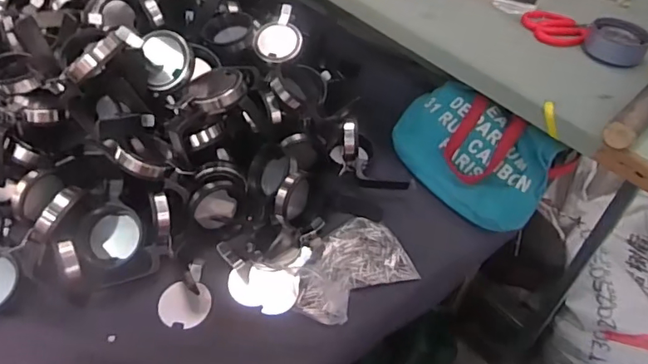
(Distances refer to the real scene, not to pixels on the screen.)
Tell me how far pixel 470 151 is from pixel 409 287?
198mm

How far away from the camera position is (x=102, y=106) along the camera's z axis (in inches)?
24.73

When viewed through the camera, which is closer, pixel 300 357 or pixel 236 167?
pixel 300 357

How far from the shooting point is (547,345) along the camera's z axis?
96.5cm

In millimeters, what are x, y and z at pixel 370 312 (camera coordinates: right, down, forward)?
(52, 146, 575)

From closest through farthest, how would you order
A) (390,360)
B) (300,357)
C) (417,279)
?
1. (300,357)
2. (417,279)
3. (390,360)

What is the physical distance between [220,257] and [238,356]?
117 mm

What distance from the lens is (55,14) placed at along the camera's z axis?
0.672m

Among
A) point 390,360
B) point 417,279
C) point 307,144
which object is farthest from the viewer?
point 390,360

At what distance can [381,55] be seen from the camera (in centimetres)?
92.5

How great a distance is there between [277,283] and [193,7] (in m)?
0.388

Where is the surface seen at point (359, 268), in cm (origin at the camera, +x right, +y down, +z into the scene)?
(4.0, 10.0, 58.9)

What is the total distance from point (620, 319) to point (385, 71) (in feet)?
2.087

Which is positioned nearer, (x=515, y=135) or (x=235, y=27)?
(x=515, y=135)

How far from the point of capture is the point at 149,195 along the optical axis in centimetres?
56.9

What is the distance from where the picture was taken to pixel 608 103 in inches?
21.50

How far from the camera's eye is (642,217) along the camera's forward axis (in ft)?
3.325

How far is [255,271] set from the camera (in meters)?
0.584

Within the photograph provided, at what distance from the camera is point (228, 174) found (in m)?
0.630

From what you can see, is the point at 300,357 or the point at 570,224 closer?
the point at 300,357

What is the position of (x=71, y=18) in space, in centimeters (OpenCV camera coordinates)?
(-31.5, -20.4, 63.5)

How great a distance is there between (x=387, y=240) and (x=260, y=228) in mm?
155

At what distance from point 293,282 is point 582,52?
438 mm
